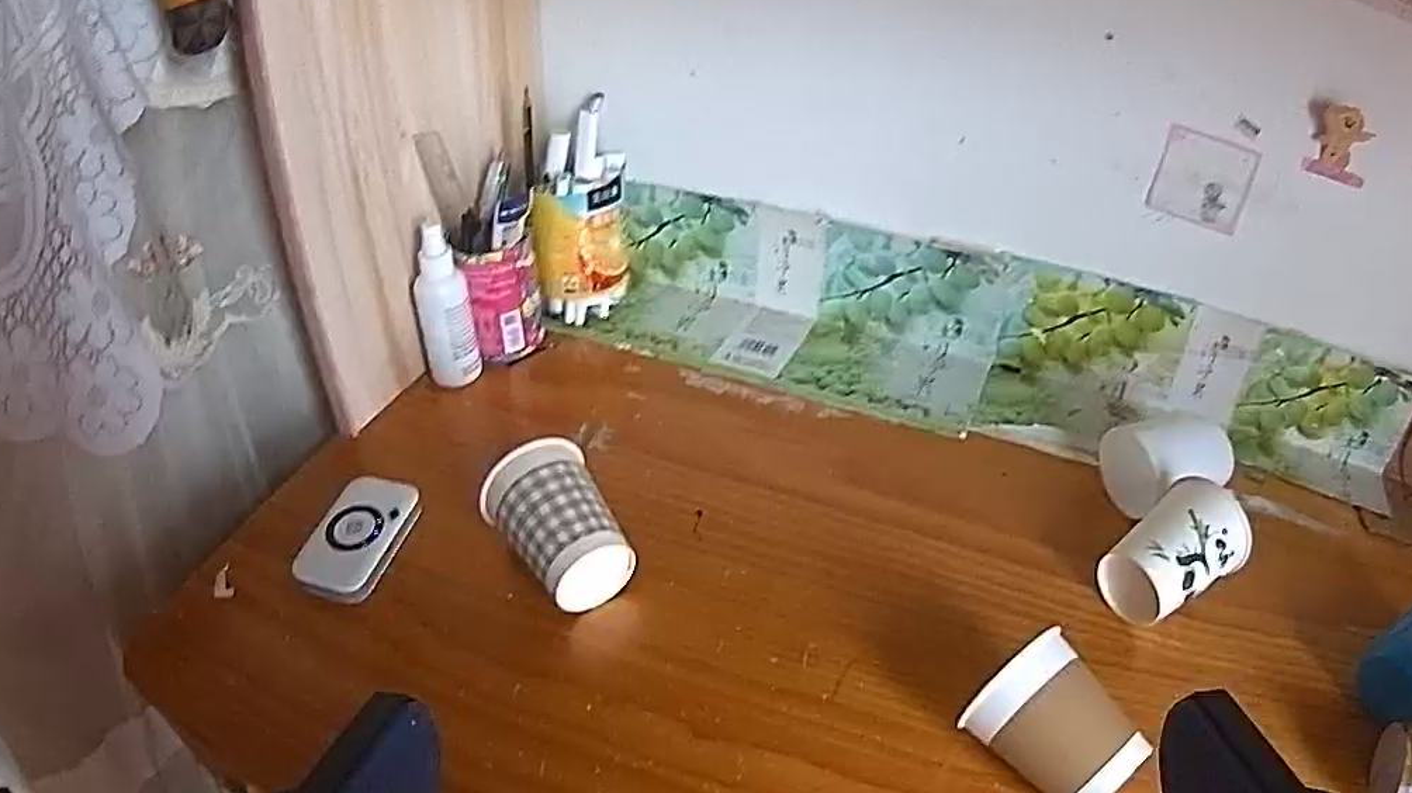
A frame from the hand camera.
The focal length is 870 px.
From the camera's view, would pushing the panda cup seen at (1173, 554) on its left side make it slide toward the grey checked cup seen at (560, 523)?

no

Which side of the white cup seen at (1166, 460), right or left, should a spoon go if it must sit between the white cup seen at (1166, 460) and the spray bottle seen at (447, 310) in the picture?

left

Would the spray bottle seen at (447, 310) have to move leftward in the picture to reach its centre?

no

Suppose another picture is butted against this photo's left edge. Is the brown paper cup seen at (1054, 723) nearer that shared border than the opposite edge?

no

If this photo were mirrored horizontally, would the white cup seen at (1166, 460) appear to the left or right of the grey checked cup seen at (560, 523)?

left

